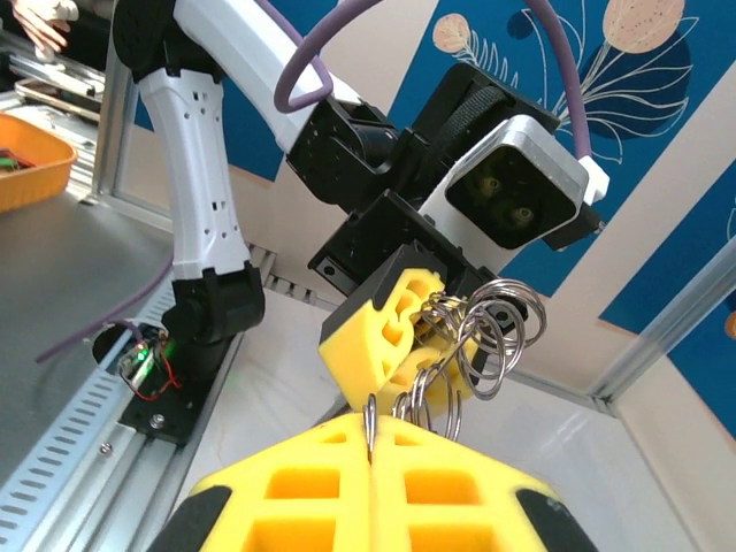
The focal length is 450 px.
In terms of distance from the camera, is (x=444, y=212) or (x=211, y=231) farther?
(x=211, y=231)

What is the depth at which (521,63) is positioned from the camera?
0.631m

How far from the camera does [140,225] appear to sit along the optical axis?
70.3cm

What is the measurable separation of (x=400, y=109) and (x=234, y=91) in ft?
0.811

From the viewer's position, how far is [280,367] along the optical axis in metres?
0.589

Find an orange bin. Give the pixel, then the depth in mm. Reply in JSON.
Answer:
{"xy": [23, 155], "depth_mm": 685}

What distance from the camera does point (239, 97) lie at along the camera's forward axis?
665 mm

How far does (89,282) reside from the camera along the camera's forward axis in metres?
0.566

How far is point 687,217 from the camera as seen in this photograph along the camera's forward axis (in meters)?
0.739

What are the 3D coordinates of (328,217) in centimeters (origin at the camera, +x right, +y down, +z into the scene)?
(-6.3, -9.8, 76.2)

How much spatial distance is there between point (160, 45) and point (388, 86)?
13.74 inches

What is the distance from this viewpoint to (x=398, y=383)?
0.165 m

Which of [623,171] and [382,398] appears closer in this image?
[382,398]

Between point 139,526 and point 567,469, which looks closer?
point 139,526

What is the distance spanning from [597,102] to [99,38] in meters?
1.022

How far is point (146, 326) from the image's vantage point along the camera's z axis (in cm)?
55.1

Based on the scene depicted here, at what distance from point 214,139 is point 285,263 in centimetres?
39.4

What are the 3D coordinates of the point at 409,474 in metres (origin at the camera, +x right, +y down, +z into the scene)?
(0.007, 0.031, 0.070)
